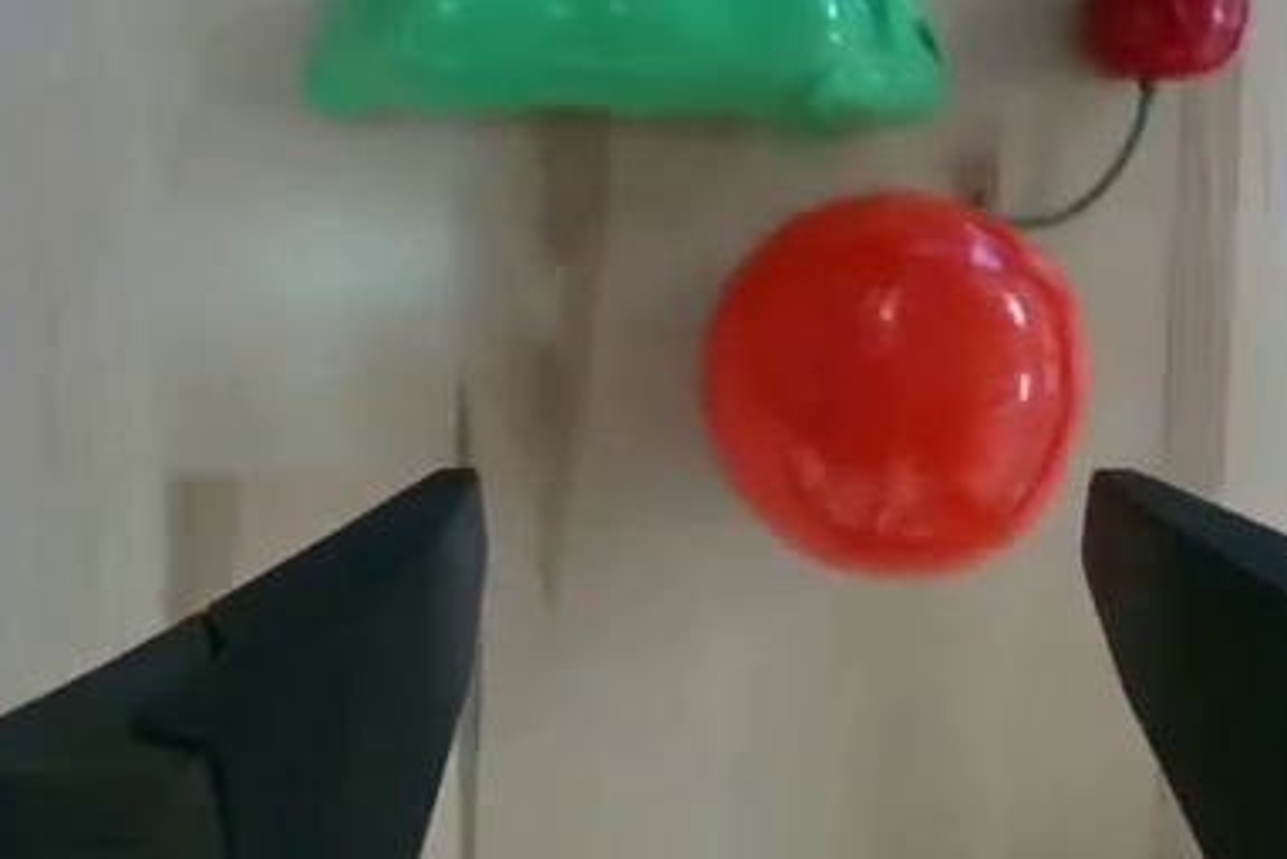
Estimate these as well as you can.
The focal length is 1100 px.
**Question:** If the arm must grab whichever item is horizontally nearer the right edge of the image, which does it take, the shiny red ball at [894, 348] or the pea pod?
**Answer:** The shiny red ball.

**Question:** If the pea pod slid steadily leftward across the picture while the shiny red ball stayed put, would their side-to-side gap shrink at first?
**Answer:** No.

